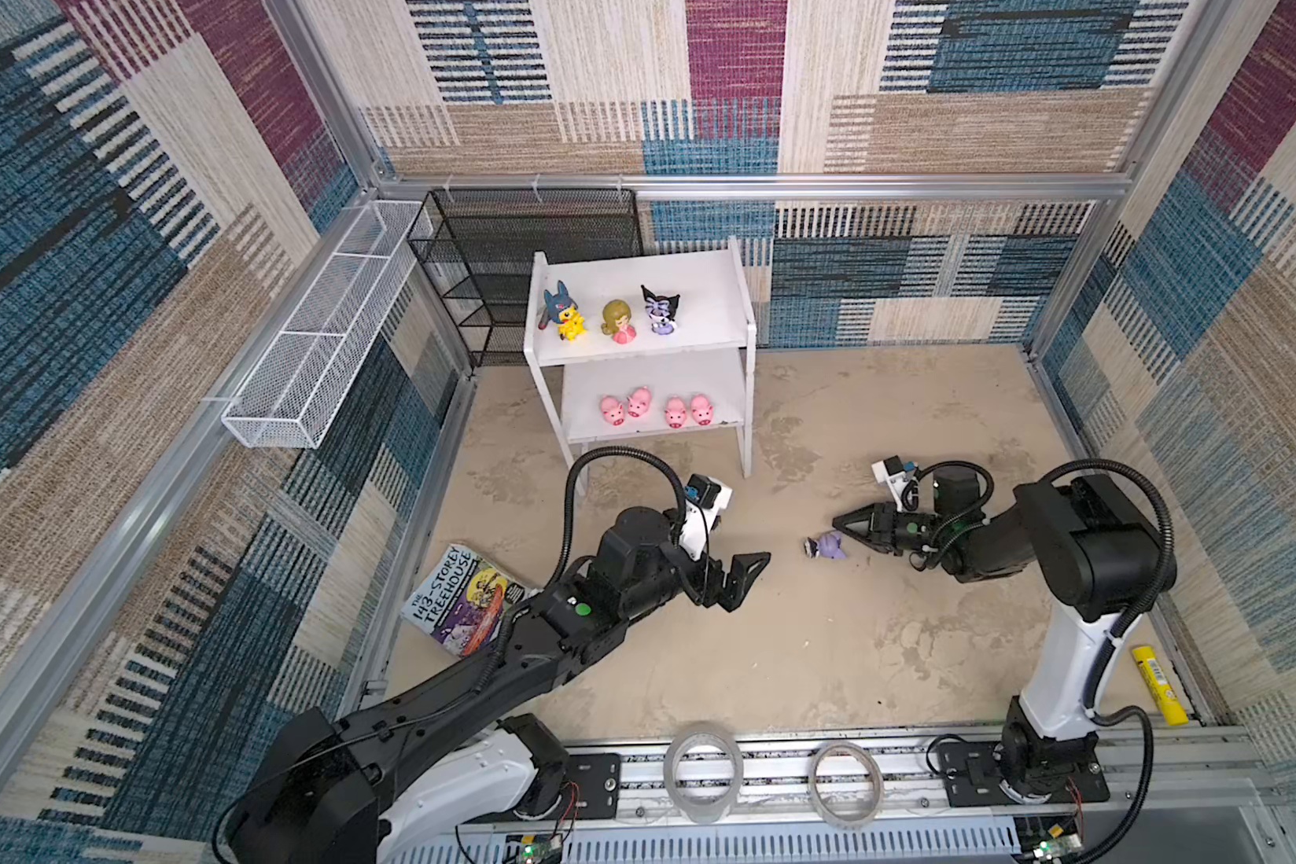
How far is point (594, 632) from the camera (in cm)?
57.4
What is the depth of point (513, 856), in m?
0.73
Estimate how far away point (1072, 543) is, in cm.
54.1
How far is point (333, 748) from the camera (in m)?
0.42
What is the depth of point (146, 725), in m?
0.58
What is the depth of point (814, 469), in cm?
105.4
